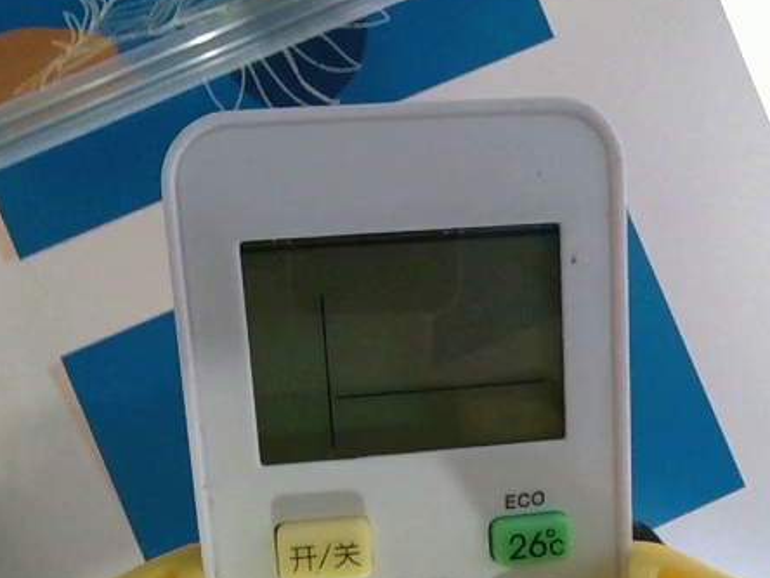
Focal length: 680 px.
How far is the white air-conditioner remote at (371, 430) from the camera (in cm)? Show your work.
Actual size ≈ 5.2 cm
Opposite edges: (189, 436), (626, 424)
Size in the image = sqrt((626 - 189)^2 + (436 - 424)^2) = 437 px
Distance = focal length * actual size / size in the image = 680 * 5.2 / 437 = 8.1 cm
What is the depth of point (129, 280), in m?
0.716
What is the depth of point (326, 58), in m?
0.724
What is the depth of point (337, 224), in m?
0.077
